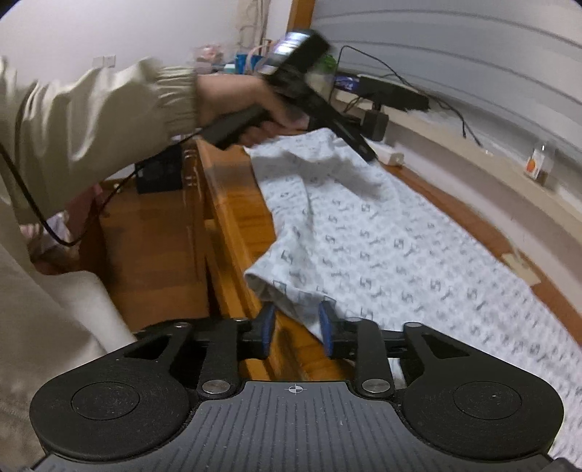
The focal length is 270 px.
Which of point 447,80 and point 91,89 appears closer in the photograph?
point 91,89

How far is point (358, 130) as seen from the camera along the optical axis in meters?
0.615

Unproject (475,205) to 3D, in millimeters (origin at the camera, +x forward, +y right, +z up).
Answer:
(425, 331, 68)

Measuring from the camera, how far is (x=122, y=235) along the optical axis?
1.335 m

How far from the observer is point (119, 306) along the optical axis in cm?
98.0

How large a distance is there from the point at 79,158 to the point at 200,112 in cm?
14.8

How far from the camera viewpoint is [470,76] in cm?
41.9

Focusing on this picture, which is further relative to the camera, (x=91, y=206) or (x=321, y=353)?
(x=91, y=206)

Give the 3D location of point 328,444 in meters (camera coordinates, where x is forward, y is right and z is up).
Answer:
(0.039, 0.006, -0.037)

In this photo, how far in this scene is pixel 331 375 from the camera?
0.152 meters

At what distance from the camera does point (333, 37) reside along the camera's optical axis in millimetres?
815

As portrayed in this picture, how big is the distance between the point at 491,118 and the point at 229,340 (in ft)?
1.998

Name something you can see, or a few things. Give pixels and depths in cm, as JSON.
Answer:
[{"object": "sleeve", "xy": [91, 120], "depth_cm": 20.0}, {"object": "patterned cloth", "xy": [382, 232], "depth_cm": 26.7}]

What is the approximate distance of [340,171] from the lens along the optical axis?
1.270 ft

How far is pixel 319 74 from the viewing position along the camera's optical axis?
0.660m

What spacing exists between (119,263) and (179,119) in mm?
1221

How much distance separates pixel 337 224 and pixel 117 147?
0.819ft
